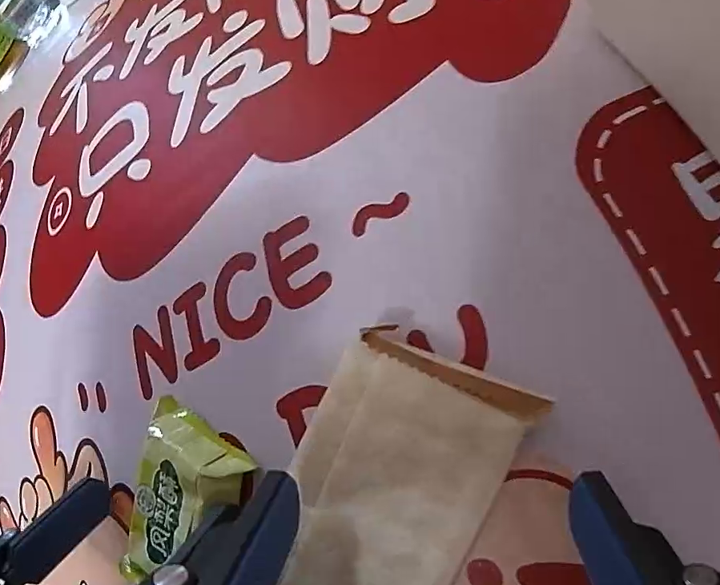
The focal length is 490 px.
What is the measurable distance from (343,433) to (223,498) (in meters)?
0.050

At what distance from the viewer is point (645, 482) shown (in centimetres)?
10.5

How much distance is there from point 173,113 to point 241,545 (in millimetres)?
205

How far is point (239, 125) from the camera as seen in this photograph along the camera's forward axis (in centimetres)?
19.7

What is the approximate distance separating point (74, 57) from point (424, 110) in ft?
1.053

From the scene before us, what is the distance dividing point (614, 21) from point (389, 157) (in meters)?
0.091

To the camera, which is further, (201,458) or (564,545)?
(201,458)

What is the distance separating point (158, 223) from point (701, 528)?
22.6 centimetres

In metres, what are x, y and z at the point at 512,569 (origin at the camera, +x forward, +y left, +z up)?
(0.113, -0.040, -0.075)

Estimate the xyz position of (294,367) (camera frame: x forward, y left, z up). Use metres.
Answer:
(0.154, 0.021, -0.023)

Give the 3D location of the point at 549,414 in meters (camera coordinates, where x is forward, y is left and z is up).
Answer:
(0.121, -0.050, -0.032)

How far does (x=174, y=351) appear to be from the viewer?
17.7 centimetres

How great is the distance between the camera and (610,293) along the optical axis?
123 millimetres

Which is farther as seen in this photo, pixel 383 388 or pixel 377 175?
pixel 377 175

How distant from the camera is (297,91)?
0.620 feet

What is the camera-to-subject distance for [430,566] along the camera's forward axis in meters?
0.116

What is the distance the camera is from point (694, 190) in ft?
0.393

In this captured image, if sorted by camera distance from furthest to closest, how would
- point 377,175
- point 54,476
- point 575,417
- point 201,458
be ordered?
point 54,476 → point 377,175 → point 201,458 → point 575,417

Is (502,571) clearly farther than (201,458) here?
No

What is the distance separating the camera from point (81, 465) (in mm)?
186

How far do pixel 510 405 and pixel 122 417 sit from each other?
0.153 meters

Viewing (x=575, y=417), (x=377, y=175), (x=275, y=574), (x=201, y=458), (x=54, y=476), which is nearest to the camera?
(x=275, y=574)

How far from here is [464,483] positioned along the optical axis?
11.7cm
